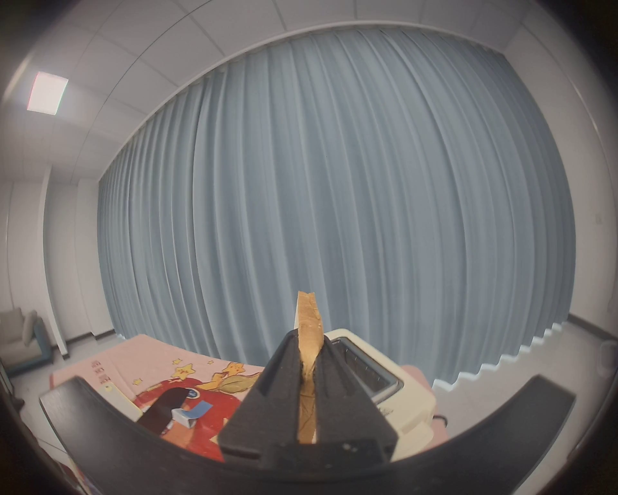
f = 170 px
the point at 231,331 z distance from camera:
102.9 cm
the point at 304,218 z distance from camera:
86.0 cm
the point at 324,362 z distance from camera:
6.5 cm
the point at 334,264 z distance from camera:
84.6 cm
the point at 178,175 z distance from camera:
106.1 cm
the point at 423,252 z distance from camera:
75.3 cm
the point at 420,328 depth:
77.4 cm
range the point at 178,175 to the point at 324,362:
157.8 cm
